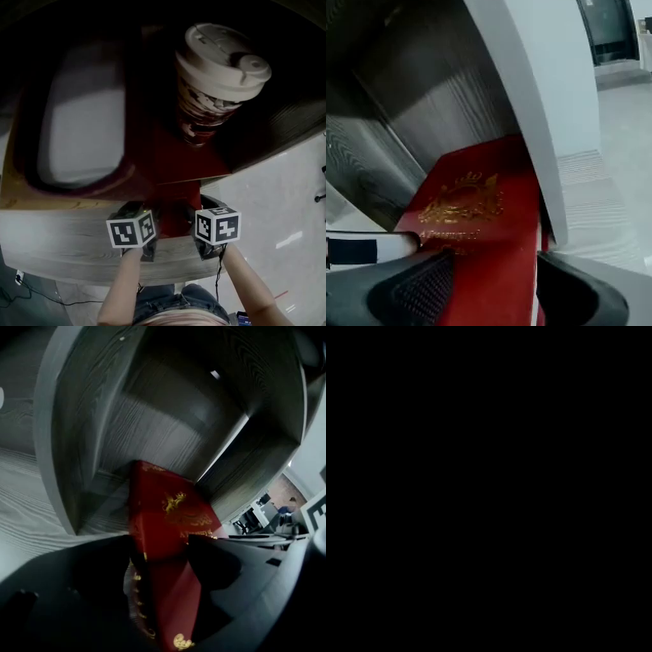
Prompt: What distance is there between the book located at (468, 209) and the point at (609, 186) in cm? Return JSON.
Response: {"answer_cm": 15.4}

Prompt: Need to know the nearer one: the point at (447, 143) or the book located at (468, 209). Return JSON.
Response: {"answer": "book located at (468, 209)"}

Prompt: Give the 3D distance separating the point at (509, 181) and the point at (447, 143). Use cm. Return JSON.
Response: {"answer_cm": 15.6}

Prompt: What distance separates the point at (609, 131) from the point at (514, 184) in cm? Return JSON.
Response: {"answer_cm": 146.5}

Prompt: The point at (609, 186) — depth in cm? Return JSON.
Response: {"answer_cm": 14.3}

